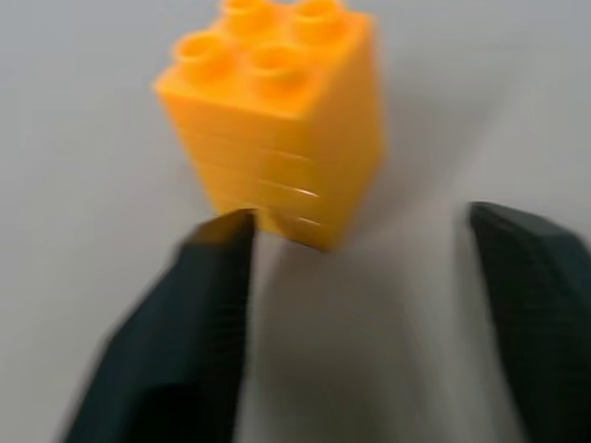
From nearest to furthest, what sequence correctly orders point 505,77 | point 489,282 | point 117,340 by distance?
point 117,340 < point 489,282 < point 505,77

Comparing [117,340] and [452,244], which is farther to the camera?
[452,244]

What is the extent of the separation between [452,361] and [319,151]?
43 mm

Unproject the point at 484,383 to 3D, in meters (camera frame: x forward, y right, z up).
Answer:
(0.084, 0.031, -0.027)

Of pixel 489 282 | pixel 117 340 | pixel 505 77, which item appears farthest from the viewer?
pixel 505 77

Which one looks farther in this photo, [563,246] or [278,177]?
[278,177]

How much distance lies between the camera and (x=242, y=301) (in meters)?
0.090

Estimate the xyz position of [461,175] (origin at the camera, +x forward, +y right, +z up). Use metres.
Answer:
(0.111, 0.037, 0.010)

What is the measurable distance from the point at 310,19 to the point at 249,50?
1.3cm

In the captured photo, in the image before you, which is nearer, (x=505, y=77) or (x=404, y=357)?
(x=404, y=357)

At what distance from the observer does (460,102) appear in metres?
0.125

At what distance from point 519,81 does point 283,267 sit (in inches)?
3.06

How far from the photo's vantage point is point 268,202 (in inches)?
4.08

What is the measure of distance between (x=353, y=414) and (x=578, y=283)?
0.040 meters

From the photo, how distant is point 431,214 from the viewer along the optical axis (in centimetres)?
10.8

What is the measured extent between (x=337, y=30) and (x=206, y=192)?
0.045 meters

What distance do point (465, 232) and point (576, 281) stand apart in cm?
3.7

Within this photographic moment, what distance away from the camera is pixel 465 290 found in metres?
0.095

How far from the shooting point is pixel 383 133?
0.114 metres

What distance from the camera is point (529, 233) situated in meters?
0.077

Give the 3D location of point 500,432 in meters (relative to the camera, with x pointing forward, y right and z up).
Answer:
(0.079, 0.032, -0.033)

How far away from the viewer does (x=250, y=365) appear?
0.091 m

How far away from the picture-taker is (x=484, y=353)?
0.087 m
